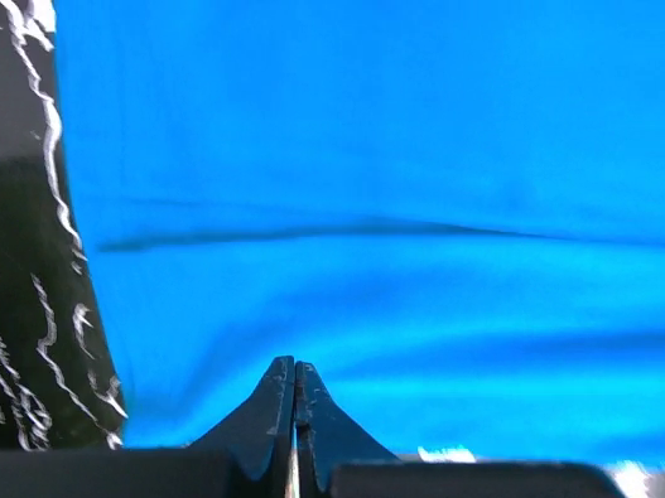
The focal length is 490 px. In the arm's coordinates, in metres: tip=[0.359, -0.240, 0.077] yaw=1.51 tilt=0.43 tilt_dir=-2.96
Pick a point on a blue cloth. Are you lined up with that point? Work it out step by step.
Blue cloth: at (437, 201)
Spot straight below the gripper: (316, 290)
Gap right in the image ≈ 0.044 m
Gap up in the image ≈ 0.040 m
Image right, in the arm's axes = (cos(yaw), sin(yaw)) = (cos(1.51), sin(1.51)) = (0.061, 0.998)
Image up, in the arm's axes = (-sin(yaw), cos(yaw)) = (-0.998, 0.061)
Move = gap right × image right + gap up × image up = 0.044 × (0.061, 0.998) + 0.040 × (-0.998, 0.061) = (-0.037, 0.046) m
Target = tip + move = (0.359, -0.240) + (-0.037, 0.046) = (0.322, -0.194) m
Distance to move = √((-0.037)² + 0.046²) = 0.059 m
Lined up (within 0.02 m)? 0.059 ≥ 0.02, so no
